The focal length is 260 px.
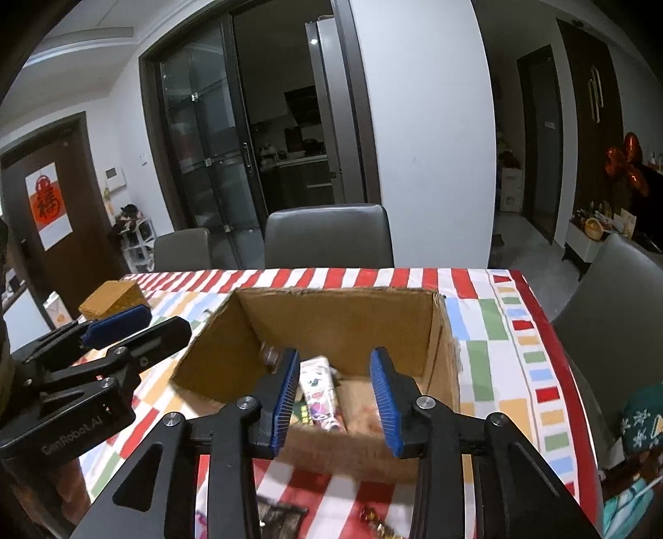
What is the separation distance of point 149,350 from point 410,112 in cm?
126.6

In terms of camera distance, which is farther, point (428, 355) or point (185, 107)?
point (185, 107)

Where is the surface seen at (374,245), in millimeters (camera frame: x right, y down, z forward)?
(106, -109, 674)

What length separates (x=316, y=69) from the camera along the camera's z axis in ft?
3.619

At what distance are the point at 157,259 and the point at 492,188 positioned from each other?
5.136ft

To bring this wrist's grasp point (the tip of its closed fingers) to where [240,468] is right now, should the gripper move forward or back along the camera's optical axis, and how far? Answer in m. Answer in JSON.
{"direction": "back", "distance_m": 0.080}

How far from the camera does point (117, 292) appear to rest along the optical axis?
1.719 ft

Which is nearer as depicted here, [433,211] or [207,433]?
[207,433]

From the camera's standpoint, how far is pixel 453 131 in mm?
942

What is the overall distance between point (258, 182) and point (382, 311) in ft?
4.783

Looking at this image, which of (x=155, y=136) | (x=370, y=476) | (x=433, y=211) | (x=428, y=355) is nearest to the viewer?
(x=370, y=476)

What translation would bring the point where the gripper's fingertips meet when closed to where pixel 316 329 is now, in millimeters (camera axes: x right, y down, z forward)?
(-23, 15, 168)

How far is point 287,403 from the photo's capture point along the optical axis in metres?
0.085

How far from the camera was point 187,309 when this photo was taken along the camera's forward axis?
563 mm

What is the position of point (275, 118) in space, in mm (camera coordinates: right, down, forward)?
(-858, -2417, 3050)

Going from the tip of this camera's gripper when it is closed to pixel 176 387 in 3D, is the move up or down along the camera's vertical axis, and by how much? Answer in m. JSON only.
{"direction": "down", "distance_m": 0.052}

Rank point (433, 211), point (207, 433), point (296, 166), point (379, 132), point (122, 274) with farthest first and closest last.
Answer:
point (296, 166) → point (122, 274) → point (433, 211) → point (379, 132) → point (207, 433)

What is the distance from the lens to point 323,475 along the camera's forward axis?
231 millimetres

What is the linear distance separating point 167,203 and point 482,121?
211.4 cm

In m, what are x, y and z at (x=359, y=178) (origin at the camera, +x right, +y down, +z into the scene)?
(0.135, -0.595, 1.334)

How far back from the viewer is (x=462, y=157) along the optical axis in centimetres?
100.0

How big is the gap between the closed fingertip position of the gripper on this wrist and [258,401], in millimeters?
59

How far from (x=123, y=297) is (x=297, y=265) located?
0.517 metres

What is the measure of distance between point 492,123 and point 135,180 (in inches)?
99.35

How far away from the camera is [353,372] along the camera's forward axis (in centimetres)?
33.1

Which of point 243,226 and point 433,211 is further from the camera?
point 243,226

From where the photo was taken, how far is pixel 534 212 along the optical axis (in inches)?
95.54
